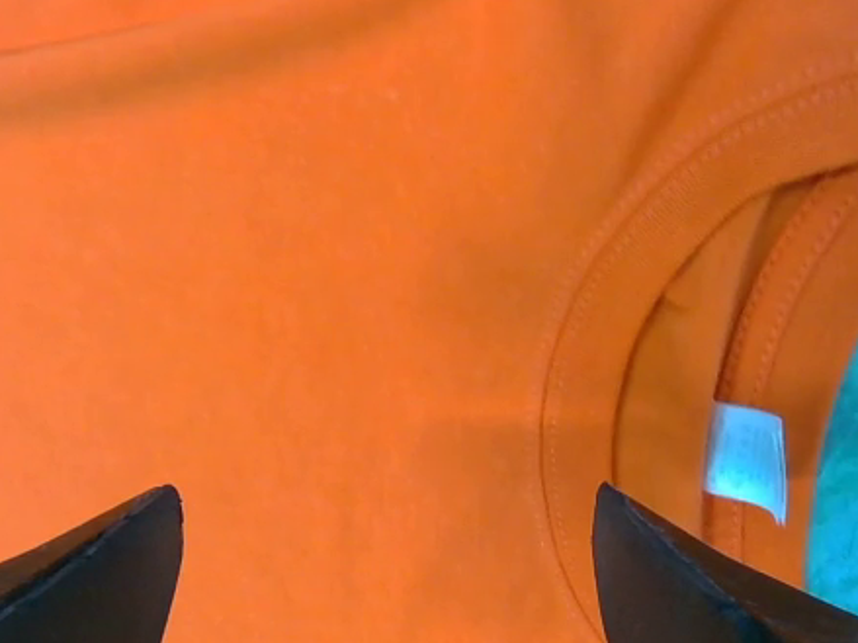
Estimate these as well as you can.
With the gripper at the image centre, which of its sides is more likely to bump the small white tag seen at <749, 436>, right or left? Answer: Right.
Which side, right or left, should the arm veer to avoid clipping the small white tag seen at <749, 436>? Answer: Left.
